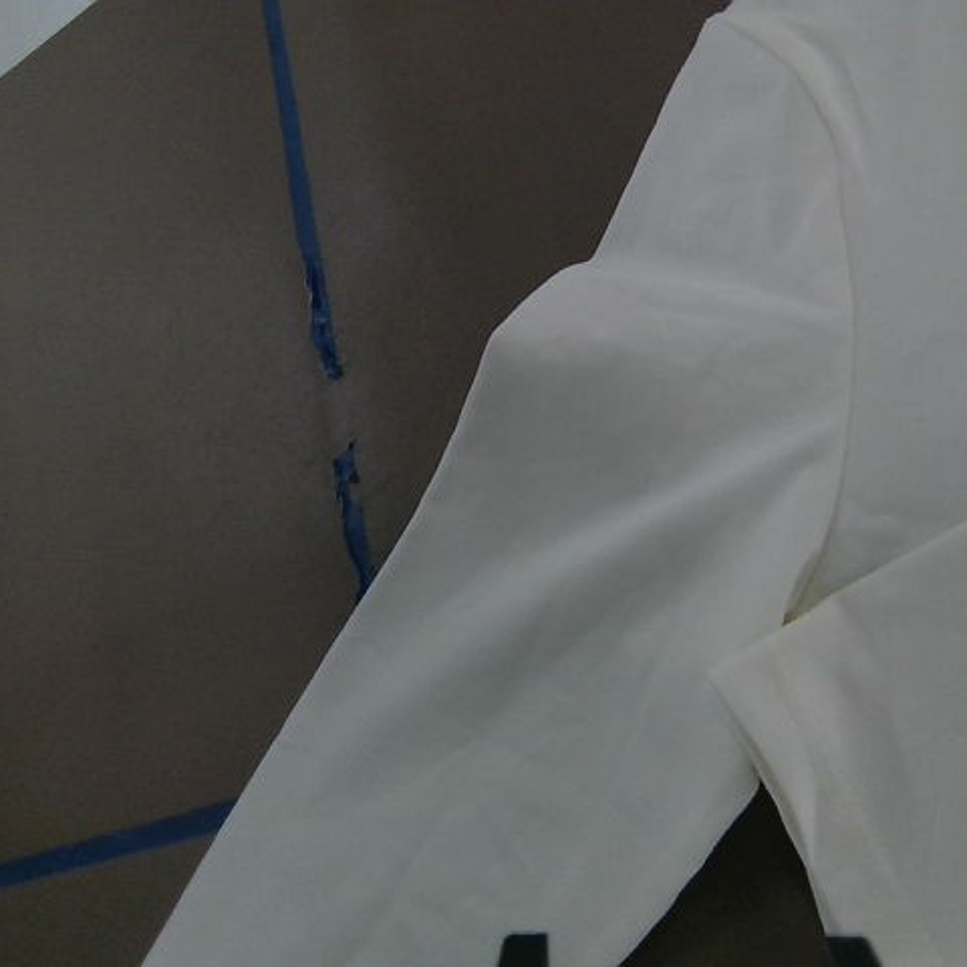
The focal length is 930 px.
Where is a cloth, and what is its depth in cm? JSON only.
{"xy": [923, 250], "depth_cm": 26.0}
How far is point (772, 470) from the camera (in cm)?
26.9
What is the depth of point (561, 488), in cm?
29.9
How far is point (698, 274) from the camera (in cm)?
29.0
